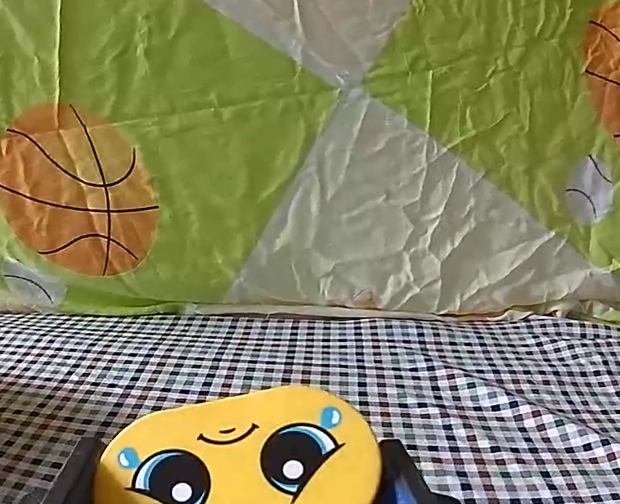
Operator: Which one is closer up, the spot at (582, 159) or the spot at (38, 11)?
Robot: the spot at (38, 11)
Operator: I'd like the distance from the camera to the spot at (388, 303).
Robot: roughly 0.456 m
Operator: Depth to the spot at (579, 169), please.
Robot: roughly 0.434 m
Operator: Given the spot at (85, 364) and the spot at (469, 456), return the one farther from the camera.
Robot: the spot at (85, 364)
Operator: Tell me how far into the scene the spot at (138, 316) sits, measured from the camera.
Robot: roughly 0.458 m
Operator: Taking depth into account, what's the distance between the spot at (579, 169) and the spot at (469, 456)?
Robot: roughly 0.309 m
